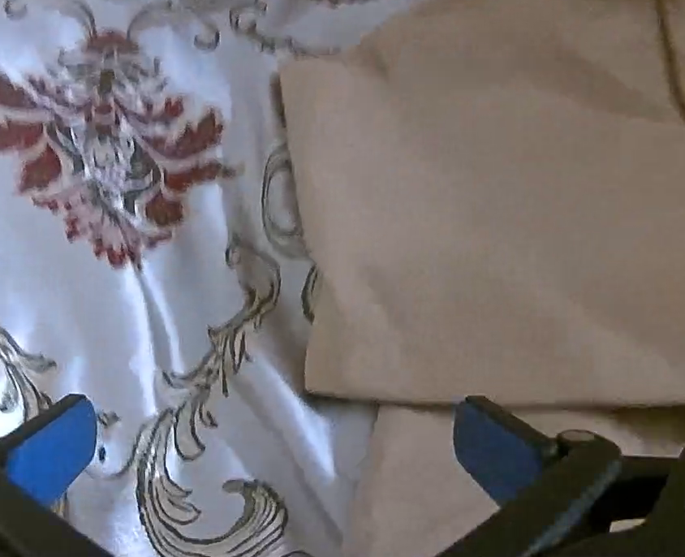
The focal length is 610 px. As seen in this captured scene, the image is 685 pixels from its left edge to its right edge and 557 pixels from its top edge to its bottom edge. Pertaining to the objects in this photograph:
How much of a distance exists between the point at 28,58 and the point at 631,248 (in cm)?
34.4

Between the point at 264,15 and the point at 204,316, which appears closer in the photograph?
the point at 204,316

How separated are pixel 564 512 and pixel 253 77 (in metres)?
0.347

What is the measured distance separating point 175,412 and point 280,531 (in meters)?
0.064

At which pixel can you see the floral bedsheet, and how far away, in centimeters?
(75, 213), 26.0 centimeters

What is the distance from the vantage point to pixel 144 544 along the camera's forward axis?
17.5 centimetres

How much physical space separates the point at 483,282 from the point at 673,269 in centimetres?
8.9

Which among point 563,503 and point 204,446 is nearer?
point 563,503

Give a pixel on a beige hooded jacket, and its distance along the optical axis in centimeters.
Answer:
[553,213], 26.5 centimeters

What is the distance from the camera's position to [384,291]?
238 millimetres

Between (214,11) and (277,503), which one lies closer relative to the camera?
(277,503)

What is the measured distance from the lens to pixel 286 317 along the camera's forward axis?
0.246m

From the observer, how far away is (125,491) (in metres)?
0.190

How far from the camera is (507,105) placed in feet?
1.048

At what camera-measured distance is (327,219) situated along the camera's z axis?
0.273 meters

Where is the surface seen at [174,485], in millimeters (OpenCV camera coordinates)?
(-57, 73, 196)

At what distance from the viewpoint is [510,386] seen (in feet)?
0.658

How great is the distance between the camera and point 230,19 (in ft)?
1.351

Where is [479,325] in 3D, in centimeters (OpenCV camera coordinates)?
(5.0, 1.7, 21.9)
